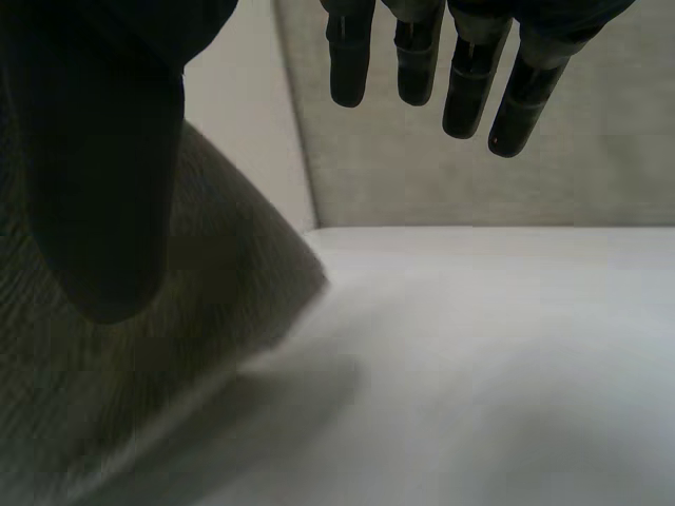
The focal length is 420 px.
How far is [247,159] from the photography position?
846mm

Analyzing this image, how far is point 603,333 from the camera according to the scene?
0.32 meters

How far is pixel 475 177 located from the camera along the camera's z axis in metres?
0.67

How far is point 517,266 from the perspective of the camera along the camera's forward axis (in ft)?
1.59

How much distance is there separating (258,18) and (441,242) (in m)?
0.60

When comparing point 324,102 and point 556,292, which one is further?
point 324,102

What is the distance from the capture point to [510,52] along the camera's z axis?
1.883 ft

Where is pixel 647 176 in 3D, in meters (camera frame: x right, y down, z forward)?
(0.389, -0.091, 0.511)

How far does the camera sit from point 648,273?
0.40m

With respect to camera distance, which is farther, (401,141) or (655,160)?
(401,141)

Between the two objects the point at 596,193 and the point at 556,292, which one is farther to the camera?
the point at 596,193

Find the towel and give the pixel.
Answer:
[159,348]

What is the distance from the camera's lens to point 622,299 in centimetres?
36.2

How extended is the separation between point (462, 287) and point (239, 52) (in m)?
0.65

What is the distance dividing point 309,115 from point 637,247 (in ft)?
2.15

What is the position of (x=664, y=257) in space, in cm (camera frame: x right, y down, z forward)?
(34.1, 0.8, 42.4)

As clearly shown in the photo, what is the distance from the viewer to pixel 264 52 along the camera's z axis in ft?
2.82

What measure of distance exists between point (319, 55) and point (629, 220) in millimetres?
619
